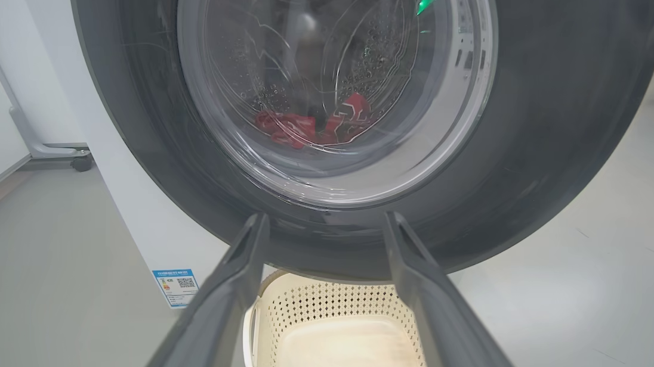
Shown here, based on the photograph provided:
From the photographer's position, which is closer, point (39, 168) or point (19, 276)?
point (19, 276)

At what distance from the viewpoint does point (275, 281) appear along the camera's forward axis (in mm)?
444

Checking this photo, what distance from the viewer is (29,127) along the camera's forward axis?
2.784 ft

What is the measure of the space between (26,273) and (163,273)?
0.413 m

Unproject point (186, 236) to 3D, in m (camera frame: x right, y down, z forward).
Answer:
(-0.207, 0.078, 0.429)

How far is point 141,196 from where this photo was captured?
0.380 m

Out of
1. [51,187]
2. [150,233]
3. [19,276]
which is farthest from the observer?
[51,187]

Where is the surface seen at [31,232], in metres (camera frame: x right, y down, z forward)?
(-0.726, 0.122, 0.674)

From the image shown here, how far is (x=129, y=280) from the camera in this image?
1.925 ft

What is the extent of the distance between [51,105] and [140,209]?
77.0cm

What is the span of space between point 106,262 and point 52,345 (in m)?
0.175

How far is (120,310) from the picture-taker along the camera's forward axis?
1.761 feet

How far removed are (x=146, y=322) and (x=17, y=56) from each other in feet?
2.757

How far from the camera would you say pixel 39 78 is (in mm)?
770

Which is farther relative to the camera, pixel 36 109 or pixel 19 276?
pixel 36 109

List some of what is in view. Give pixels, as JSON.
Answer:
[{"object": "red clothes", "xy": [290, 128]}]

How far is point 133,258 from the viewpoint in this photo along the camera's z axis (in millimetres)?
627

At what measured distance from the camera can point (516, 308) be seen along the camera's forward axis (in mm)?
575
